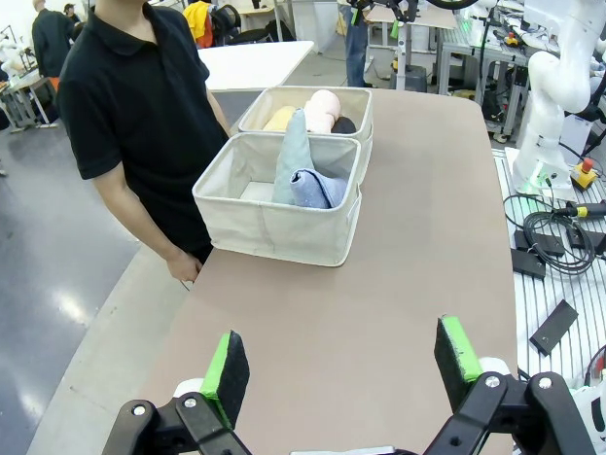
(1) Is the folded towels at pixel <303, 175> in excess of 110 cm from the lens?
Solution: no
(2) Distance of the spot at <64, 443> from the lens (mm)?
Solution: roughly 1137 mm
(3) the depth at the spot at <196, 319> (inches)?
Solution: roughly 23.4 in
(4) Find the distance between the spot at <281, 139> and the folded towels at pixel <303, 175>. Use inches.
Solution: roughly 8.8 in
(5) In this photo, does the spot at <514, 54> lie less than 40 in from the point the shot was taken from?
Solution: no
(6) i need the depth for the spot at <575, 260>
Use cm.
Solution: roughly 73.8 cm
